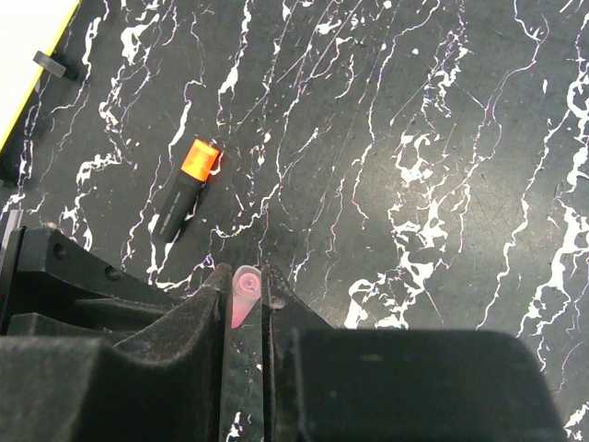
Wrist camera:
Query: From the camera, how far is the spot at (x=44, y=322)?
Result: Approximately 15.0cm.
Query: How far does the spot at (x=209, y=244) lie from the point of view of this shot?
Result: Approximately 39.2cm.
Query: I'd like the distance from the camera to the spot at (x=80, y=292).
Result: Approximately 17.7cm.
Query: depth of the spot at (x=295, y=292)
Result: Approximately 37.1cm.
Query: Give the depth of the spot at (x=209, y=40) relative to the camera.
Result: Approximately 38.9cm.
Query: In terms of distance from the camera, does the spot at (x=437, y=251) exceed the spot at (x=22, y=303)? Yes or no?
Result: Yes.
Query: How far is it from the spot at (x=22, y=303) over to the spot at (x=295, y=292)?
Result: Approximately 24.5cm.
